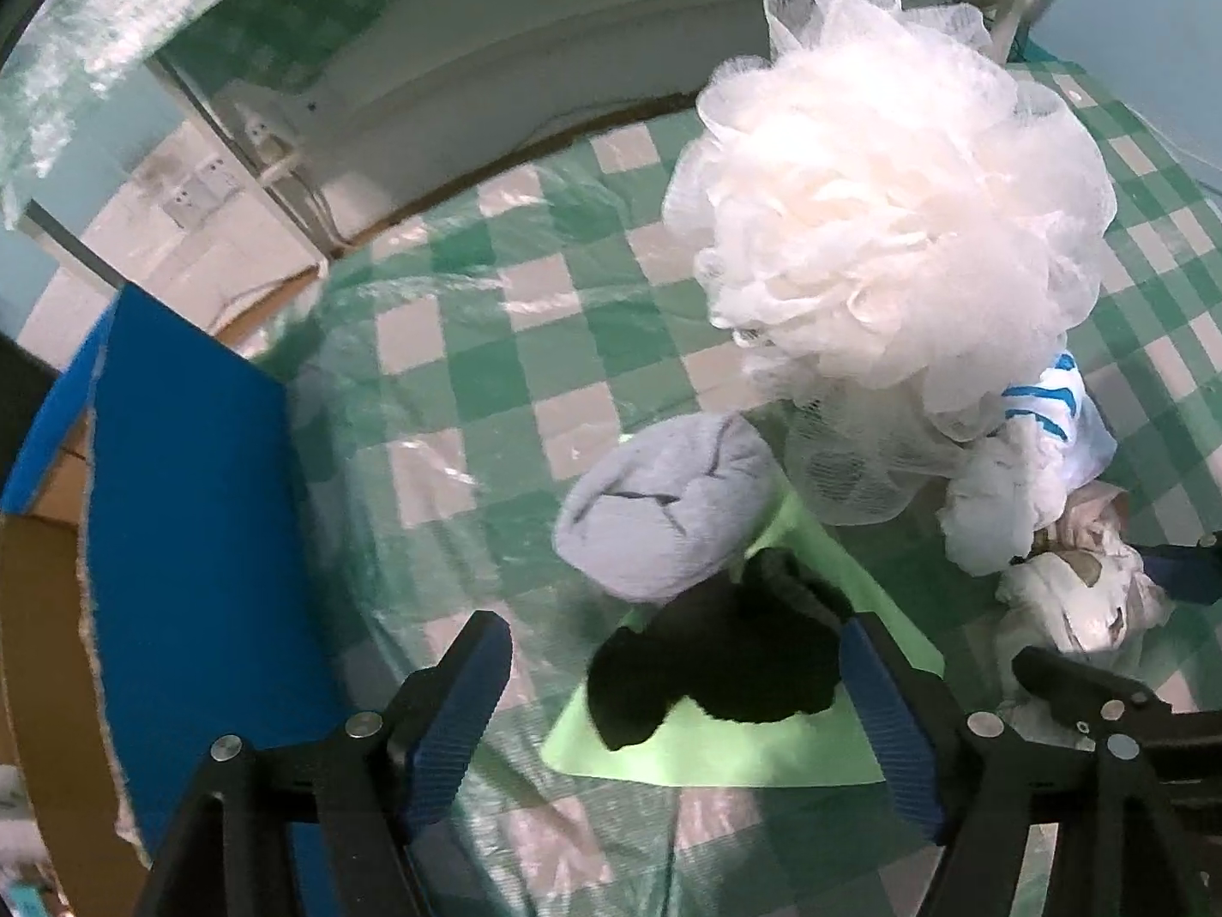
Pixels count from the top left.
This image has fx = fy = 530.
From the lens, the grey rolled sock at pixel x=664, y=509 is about 14.0 cm away.
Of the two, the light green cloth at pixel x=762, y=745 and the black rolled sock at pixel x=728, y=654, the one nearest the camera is the black rolled sock.
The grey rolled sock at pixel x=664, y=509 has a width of 6.5 cm.
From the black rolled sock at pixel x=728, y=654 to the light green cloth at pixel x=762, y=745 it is 4.7 cm.
